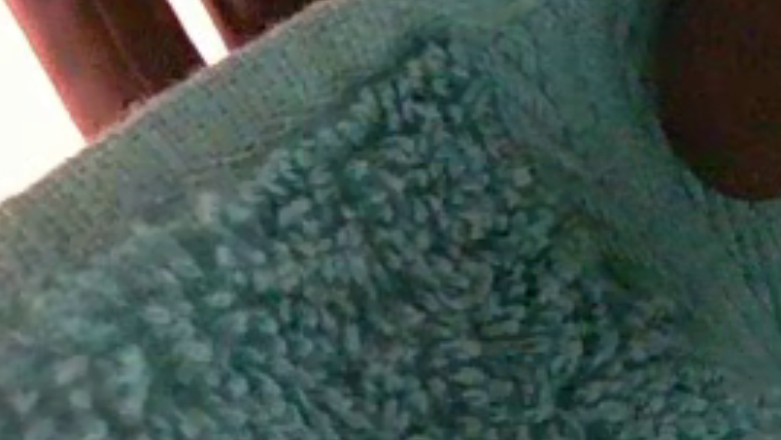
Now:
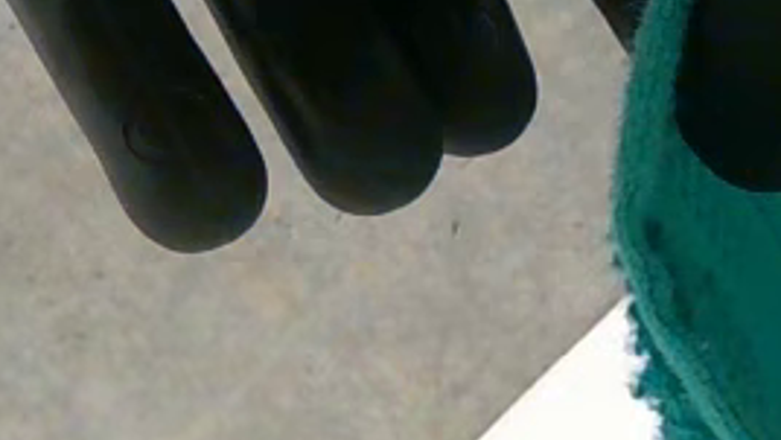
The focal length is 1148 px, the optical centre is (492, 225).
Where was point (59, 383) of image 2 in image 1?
out of view
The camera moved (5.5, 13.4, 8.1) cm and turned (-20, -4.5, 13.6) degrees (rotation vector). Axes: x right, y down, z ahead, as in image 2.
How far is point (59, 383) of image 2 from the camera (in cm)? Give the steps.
Match in image 1: out of view, so can't triangulate
Depth by eye: about 63.0 cm
